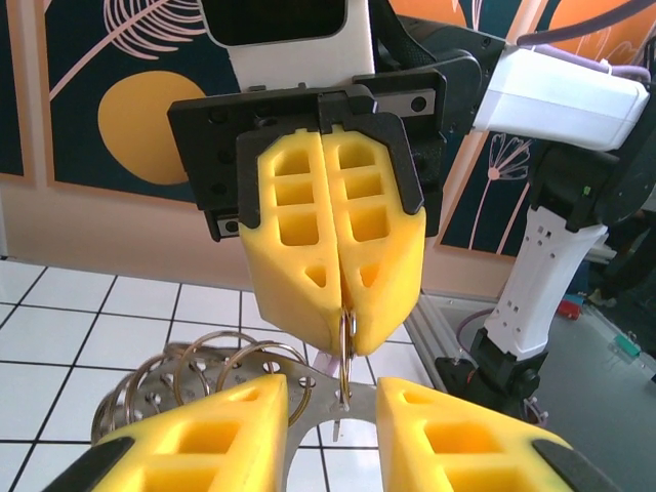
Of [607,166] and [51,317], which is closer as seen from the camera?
[607,166]

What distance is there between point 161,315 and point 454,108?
0.523m

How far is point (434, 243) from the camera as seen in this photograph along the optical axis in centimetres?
82.8

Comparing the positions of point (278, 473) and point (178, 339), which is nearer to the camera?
point (278, 473)

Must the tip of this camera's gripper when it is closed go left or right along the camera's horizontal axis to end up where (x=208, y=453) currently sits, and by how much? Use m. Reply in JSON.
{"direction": "left", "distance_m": 0.023}

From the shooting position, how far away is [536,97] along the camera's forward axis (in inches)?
11.13

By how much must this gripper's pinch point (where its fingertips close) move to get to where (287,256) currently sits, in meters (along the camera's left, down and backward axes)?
(0.011, -0.032, -0.009)

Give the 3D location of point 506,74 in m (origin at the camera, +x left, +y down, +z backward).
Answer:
(-0.116, -0.112, -0.258)

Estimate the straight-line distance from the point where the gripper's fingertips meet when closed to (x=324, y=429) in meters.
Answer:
0.455

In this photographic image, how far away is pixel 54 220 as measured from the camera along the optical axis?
26.50 inches

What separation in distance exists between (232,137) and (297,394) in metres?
0.090

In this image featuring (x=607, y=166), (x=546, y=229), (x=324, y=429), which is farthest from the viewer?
(x=324, y=429)

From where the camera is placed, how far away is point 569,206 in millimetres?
395

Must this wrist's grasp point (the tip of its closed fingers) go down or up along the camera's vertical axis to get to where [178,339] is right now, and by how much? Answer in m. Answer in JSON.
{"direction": "down", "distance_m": 0.095}

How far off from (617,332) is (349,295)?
3.490 ft

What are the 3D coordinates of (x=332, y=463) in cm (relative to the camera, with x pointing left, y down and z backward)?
(-0.8, 25.1, -46.9)

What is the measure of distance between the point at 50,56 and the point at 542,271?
69.7 cm

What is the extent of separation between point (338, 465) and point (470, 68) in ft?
1.425

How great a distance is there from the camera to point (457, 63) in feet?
0.722

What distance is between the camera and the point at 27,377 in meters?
0.460

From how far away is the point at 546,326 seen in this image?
49.3cm

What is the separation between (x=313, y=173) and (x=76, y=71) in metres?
0.620

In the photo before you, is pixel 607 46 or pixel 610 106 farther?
pixel 607 46

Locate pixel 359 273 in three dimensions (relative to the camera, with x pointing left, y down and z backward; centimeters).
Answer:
(-0.8, 0.6, -10.1)

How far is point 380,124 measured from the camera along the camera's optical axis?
0.126 m

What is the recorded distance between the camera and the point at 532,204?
435 mm

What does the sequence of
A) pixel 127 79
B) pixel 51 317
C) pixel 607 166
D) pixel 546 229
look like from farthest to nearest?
pixel 127 79
pixel 51 317
pixel 546 229
pixel 607 166
